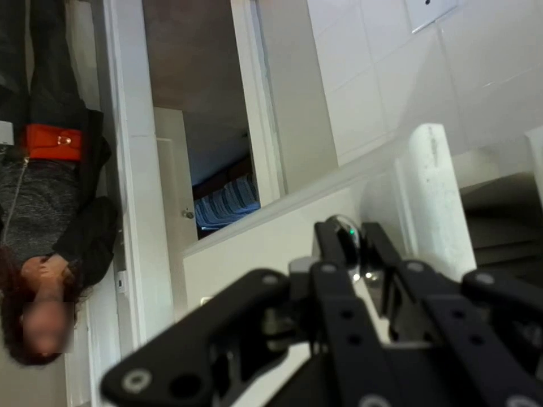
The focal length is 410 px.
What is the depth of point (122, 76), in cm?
172.3
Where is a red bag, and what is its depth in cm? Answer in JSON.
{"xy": [55, 142], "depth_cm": 152.7}
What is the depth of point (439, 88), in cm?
57.2
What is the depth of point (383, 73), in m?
0.647
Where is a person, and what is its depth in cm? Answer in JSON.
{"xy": [32, 206], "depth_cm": 149.2}
